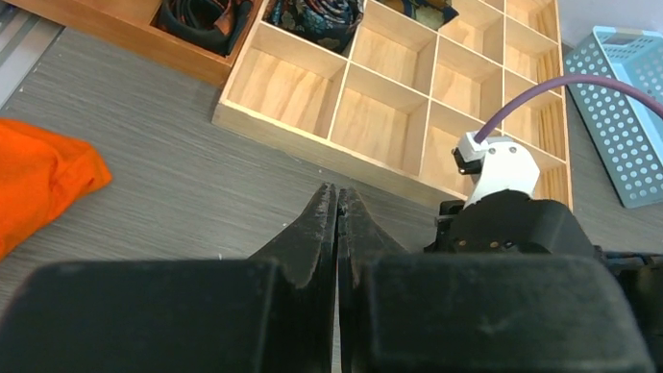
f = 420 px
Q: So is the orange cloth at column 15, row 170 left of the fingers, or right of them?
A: left
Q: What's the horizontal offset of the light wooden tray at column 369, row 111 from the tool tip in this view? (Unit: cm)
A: 3.5 to the right
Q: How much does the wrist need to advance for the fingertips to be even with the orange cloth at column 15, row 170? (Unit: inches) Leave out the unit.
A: 4.1
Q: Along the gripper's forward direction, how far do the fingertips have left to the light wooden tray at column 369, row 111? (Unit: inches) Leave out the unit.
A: 10.9
